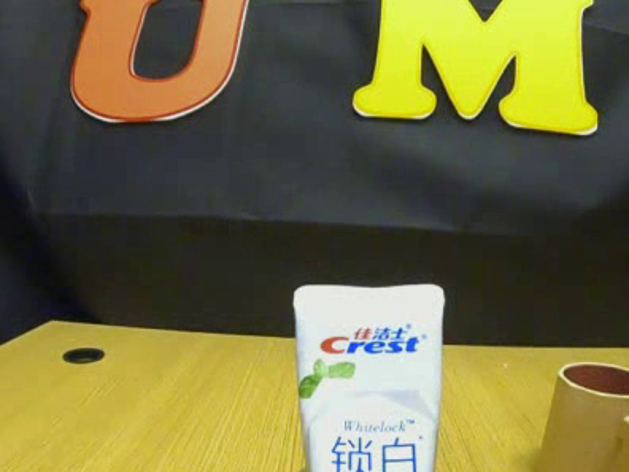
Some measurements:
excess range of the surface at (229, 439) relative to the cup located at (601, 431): 10.8 centimetres
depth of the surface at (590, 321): 66.5 centimetres
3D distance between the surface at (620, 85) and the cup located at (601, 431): 62.6 centimetres
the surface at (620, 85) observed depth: 64.1 centimetres
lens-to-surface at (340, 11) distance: 66.9 centimetres
